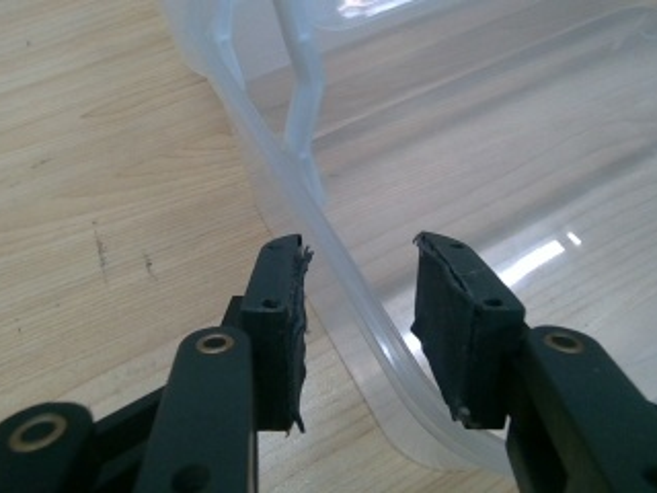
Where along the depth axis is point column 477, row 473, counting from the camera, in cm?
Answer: 17.1 cm.
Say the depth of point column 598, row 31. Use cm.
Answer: 29.6 cm.
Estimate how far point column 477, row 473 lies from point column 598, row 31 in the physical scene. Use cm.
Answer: 28.7 cm.
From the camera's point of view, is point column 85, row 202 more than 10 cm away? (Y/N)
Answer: Y.
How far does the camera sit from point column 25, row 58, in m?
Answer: 0.292 m.
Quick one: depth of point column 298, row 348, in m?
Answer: 0.084 m.
